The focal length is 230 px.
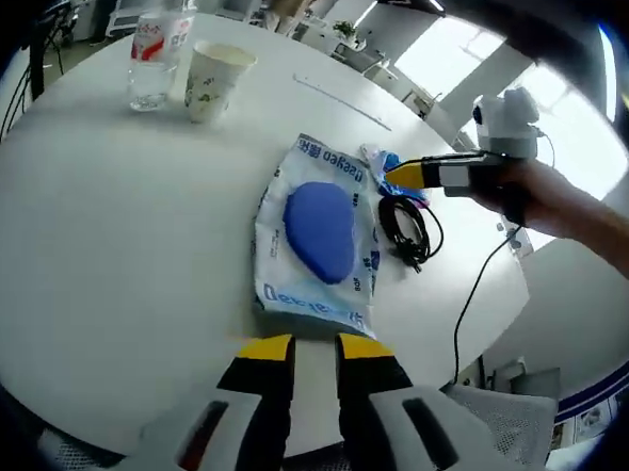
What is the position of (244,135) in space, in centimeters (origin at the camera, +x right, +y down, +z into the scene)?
(-7.8, -11.1, 22.5)

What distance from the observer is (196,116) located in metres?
0.190

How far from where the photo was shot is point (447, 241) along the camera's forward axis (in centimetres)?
37.7

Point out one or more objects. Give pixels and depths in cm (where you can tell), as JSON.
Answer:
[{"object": "table", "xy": [96, 250]}, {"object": "clear plastic packet", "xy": [315, 240]}, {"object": "clear water bottle", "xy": [155, 53]}, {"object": "small blue patterned pouch", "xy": [378, 160], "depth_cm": 31.8}, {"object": "coiled black cable", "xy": [407, 227]}, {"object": "paper cup", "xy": [213, 79], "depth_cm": 15.5}]

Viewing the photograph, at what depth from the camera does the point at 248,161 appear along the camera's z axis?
0.209 meters

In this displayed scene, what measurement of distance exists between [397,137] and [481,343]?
52.6cm

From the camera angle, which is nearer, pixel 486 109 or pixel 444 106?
pixel 486 109

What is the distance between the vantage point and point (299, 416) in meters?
0.117

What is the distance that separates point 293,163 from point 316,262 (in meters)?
0.114

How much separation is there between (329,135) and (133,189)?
0.920 feet

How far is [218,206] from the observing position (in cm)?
16.7

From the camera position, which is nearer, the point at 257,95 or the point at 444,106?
the point at 257,95

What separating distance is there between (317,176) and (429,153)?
62.0cm

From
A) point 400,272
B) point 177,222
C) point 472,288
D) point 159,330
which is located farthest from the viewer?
point 472,288

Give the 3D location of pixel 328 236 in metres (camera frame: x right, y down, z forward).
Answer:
(0.013, 0.000, 0.199)

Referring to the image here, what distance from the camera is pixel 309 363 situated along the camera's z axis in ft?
0.468

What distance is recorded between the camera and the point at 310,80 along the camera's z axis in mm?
439

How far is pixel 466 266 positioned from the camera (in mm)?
382
